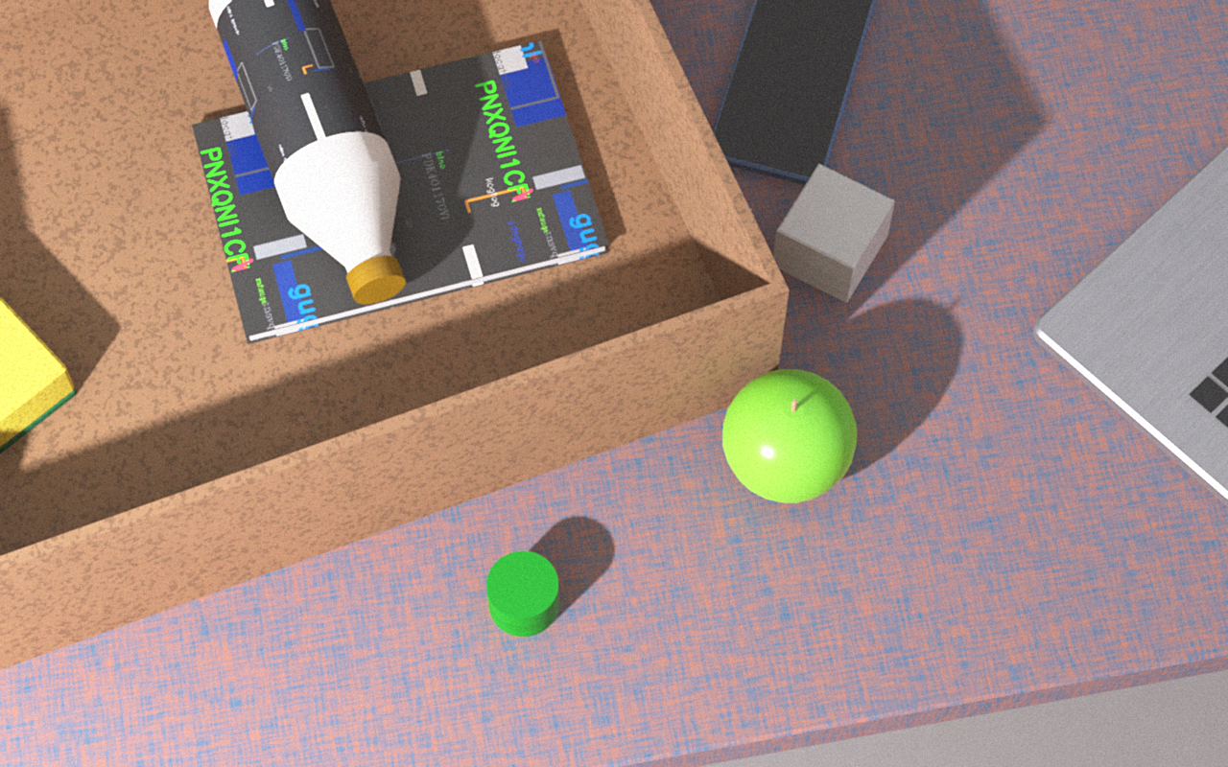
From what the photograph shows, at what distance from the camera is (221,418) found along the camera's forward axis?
1394mm

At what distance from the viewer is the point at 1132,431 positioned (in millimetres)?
1395

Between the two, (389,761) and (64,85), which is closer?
(389,761)

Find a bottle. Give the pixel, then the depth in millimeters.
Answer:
[318, 132], 1384 millimeters

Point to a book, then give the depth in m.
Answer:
[454,199], 1.444 m

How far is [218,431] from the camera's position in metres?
1.39

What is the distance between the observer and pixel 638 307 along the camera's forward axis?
142.5cm

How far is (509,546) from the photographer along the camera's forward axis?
1364 millimetres

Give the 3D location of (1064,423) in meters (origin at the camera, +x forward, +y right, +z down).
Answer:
(1.397, 0.251, 0.022)

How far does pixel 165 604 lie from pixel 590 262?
1.014 ft

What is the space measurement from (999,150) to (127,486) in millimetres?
538

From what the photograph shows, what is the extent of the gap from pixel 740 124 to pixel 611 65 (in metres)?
0.09

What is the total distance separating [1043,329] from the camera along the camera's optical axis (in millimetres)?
1409

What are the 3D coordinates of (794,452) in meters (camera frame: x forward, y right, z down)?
(1.322, 0.095, 0.036)

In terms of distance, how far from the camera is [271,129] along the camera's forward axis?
1.40 metres

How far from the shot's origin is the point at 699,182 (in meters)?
1.38

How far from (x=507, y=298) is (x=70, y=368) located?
24.8 cm

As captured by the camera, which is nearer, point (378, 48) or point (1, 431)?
point (1, 431)
